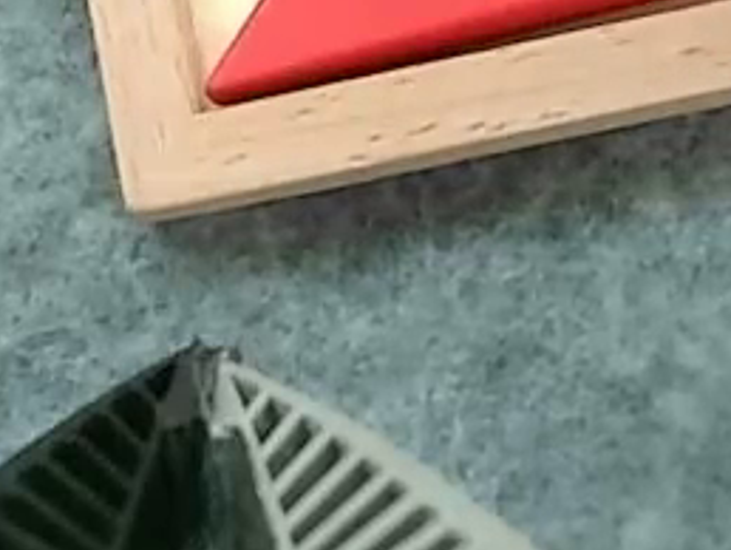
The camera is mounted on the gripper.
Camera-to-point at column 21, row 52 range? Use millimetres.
145 millimeters
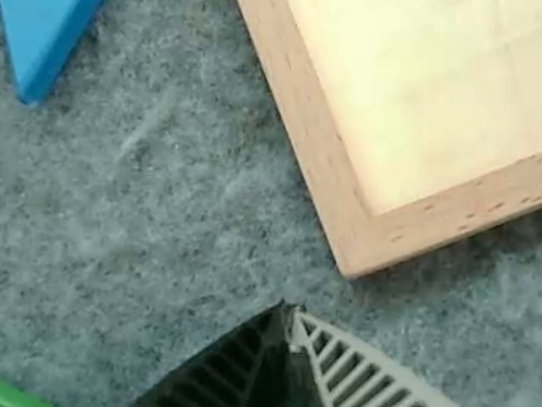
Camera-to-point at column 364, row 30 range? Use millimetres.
145 millimeters
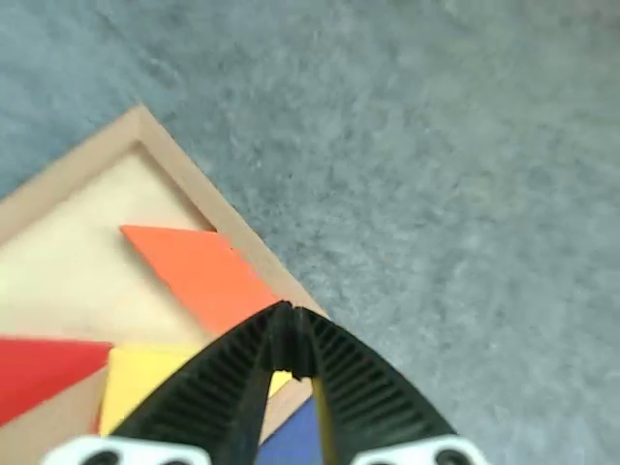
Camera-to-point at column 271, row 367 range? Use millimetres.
110 millimeters
